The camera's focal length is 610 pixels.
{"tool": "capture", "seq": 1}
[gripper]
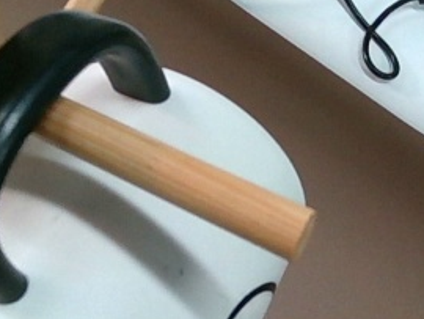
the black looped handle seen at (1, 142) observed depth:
10 cm
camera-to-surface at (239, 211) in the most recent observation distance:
10 cm
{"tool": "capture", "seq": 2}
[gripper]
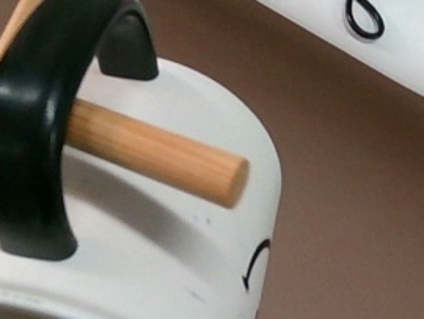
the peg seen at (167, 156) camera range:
11 cm
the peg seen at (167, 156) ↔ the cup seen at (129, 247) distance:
3 cm
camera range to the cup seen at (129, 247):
13 cm
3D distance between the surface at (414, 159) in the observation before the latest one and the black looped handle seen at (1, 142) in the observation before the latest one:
45 cm
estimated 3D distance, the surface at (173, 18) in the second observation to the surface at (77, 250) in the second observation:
40 cm
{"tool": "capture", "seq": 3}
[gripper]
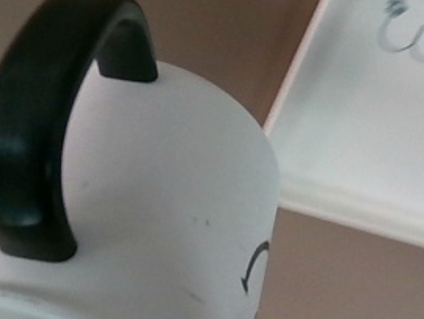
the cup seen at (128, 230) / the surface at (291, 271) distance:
33 cm
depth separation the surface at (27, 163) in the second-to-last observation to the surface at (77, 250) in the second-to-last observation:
2 cm
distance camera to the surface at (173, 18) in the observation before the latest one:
51 cm
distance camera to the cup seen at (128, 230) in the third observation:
13 cm
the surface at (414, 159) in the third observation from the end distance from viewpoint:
51 cm
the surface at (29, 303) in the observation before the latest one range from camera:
11 cm
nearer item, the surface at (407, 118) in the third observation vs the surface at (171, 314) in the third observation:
The surface at (171, 314) in the third observation
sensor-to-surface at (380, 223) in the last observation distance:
40 cm
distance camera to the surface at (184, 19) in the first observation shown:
51 cm
